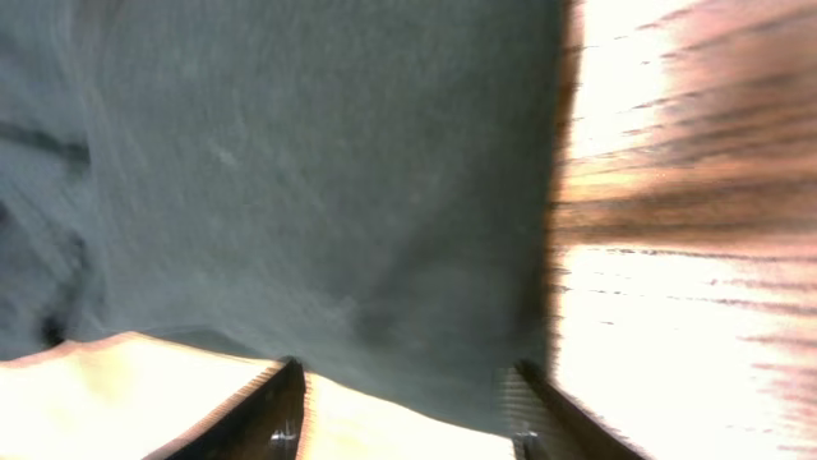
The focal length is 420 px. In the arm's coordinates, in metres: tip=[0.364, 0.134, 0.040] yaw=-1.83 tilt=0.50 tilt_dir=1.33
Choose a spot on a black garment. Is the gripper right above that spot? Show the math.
Black garment: pixel (276, 153)
Where the gripper would land: (473, 287)
Error right in the picture ≈ -0.074 m
Error up in the picture ≈ 0.034 m
Picture right, in the arm's axes = (cos(yaw), sin(yaw)) = (cos(-1.83), sin(-1.83)) = (-0.256, -0.967)
Picture up, in the arm's axes = (-sin(yaw), cos(yaw)) = (0.967, -0.256)
Move = error right · picture right + error up · picture up = -0.074 · (-0.256, -0.967) + 0.034 · (0.967, -0.256) = (0.052, 0.063) m
Goal = tip + move = (0.364, 0.134) + (0.052, 0.063) = (0.416, 0.197) m
Length of the move = √(0.052² + 0.063²) = 0.082 m
Lined up (within 0.02 m)? 0.082 ≥ 0.02, so no
